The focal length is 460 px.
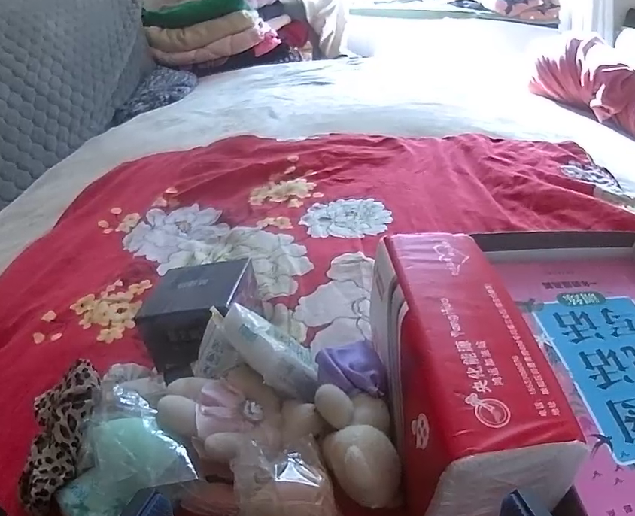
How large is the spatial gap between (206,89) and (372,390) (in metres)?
1.53

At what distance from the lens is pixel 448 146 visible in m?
0.73

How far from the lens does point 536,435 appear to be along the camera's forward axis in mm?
168

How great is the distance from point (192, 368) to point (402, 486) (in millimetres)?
152

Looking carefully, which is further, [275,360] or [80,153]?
[80,153]

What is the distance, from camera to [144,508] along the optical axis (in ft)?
0.31

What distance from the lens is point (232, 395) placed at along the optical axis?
255mm

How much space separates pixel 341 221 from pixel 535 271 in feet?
0.73

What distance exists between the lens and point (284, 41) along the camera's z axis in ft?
6.56

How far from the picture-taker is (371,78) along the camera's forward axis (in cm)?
137.7

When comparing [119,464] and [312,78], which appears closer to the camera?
[119,464]

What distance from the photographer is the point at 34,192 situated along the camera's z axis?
829mm

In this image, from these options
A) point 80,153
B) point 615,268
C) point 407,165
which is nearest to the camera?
point 615,268

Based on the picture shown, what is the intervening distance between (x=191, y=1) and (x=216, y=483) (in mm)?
2116

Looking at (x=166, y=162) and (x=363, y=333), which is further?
(x=166, y=162)

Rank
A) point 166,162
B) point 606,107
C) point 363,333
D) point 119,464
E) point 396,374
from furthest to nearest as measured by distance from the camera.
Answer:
point 606,107 → point 166,162 → point 363,333 → point 396,374 → point 119,464

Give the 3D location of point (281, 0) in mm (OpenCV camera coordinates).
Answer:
(-221, -1518, 2404)

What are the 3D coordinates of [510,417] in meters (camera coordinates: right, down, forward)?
(0.083, 0.065, 0.178)

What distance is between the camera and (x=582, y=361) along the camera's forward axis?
0.30 m

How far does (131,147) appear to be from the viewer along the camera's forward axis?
0.95m

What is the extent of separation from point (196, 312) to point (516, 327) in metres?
0.20

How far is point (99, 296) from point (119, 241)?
12.9 centimetres

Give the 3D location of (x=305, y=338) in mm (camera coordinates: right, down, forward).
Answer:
(-10, 63, 359)
